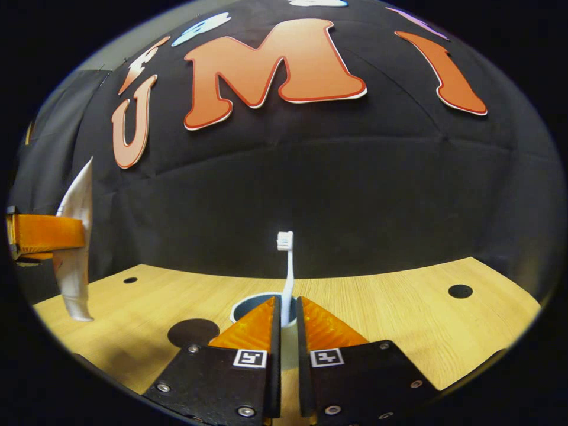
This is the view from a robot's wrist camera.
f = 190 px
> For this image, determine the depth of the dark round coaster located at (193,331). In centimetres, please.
Depth: 21.9 centimetres.
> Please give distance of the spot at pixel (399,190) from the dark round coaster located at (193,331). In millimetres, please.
Around 433 millimetres, point to point.
